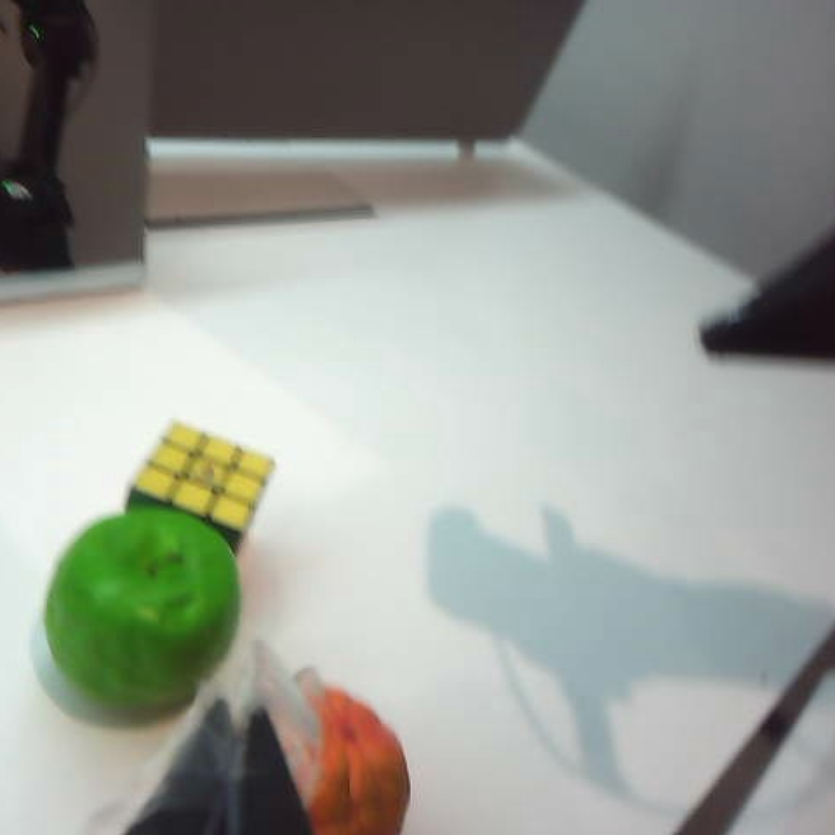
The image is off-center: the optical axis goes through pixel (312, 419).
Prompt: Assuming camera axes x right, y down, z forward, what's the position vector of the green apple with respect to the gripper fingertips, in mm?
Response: (-54, 27, 205)

